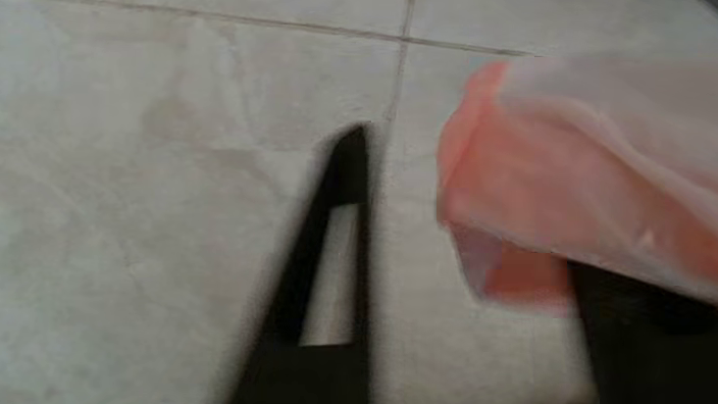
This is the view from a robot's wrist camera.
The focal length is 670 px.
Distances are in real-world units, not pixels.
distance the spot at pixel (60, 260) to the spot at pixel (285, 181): 148mm
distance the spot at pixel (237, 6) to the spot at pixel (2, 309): 254mm
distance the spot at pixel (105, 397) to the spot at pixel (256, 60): 277mm
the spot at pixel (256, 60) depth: 355mm
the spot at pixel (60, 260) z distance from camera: 421mm
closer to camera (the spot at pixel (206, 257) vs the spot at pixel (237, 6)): the spot at pixel (237, 6)
